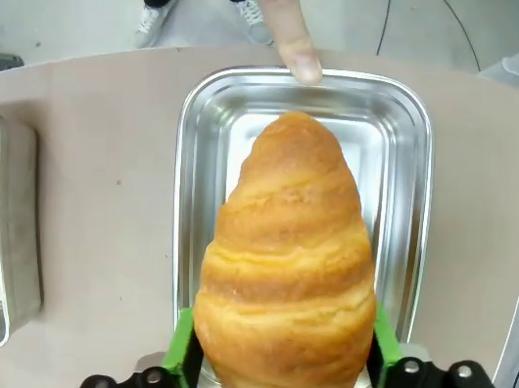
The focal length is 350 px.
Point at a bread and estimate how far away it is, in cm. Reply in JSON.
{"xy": [288, 276], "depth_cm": 10.4}
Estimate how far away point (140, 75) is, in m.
0.221
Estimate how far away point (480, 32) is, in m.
0.914
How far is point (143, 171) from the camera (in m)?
0.230
